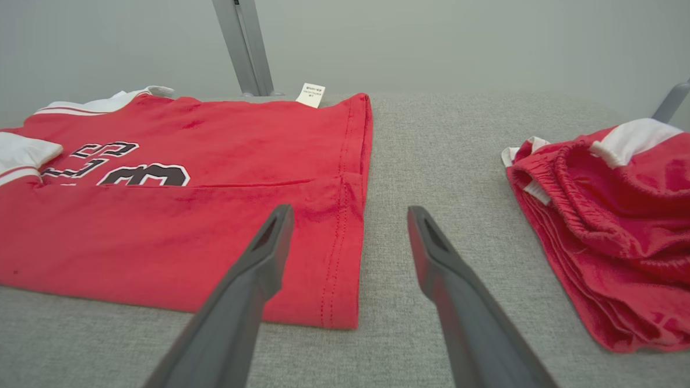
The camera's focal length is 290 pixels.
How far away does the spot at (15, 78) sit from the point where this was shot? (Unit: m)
0.606 m.
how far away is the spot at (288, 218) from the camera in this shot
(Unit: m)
0.099 m.
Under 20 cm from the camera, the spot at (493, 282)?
Yep.
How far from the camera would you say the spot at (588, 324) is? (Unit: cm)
15.0 cm.
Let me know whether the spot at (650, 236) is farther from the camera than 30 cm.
Nope.
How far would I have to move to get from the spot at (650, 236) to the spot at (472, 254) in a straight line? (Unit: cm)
9.4 cm.
